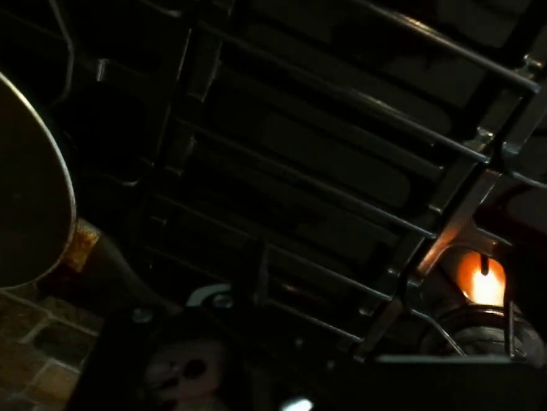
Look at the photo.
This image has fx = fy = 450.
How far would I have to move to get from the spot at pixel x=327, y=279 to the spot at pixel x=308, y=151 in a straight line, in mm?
115 millimetres.
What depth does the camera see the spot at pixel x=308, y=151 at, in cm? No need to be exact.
34 centimetres.
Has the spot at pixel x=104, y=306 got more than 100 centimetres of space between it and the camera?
No.
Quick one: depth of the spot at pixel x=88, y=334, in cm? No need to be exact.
52 centimetres.
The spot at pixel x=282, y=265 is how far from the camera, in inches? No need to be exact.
15 inches.
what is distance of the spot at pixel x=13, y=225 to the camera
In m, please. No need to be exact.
0.38 metres.
